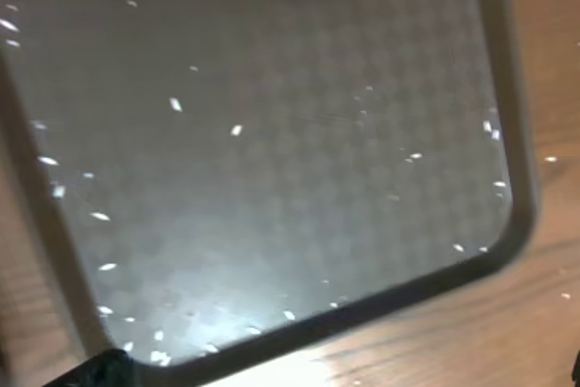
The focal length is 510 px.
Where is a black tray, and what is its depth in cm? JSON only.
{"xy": [247, 69], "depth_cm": 28.9}
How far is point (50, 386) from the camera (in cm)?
7.8
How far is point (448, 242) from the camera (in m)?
0.348
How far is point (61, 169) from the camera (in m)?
0.265
